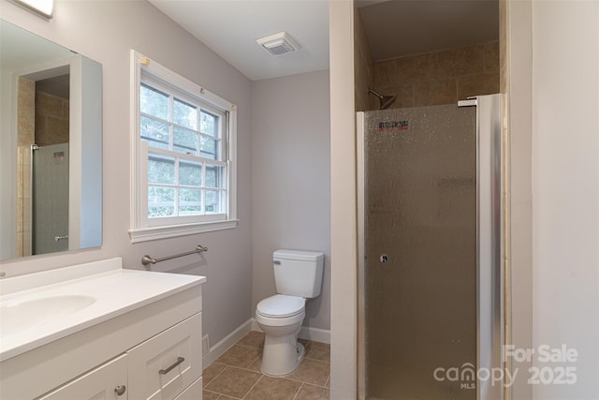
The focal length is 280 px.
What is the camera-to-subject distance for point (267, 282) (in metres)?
2.66

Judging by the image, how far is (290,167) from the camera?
2.60 m

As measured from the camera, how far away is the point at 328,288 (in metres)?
2.48

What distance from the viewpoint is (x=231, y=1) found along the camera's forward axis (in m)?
1.66

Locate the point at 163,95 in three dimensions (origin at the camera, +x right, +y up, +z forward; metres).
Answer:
(-0.89, 0.69, 1.87)

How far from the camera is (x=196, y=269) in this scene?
202cm

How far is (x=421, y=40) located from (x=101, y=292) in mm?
2545

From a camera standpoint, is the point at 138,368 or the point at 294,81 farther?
the point at 294,81

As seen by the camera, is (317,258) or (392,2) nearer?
(392,2)

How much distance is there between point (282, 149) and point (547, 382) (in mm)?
2237

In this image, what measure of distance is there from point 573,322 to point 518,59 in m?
1.14

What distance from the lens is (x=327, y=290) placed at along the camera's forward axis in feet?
8.16

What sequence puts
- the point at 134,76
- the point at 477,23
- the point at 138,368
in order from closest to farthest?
the point at 138,368 < the point at 134,76 < the point at 477,23

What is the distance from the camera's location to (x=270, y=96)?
8.77 ft

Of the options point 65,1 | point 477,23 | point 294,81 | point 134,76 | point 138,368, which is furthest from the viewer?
point 294,81

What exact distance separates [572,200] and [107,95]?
2.06m

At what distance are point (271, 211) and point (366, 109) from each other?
124 centimetres

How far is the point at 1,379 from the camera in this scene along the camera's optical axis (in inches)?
25.7

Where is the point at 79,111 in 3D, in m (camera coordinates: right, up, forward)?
(-1.02, 0.41, 1.31)

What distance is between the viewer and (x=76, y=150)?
1304mm

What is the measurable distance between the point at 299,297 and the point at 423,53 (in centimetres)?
225

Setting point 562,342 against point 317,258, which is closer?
point 562,342

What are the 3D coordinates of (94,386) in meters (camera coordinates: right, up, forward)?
(-0.60, -0.55, 0.84)
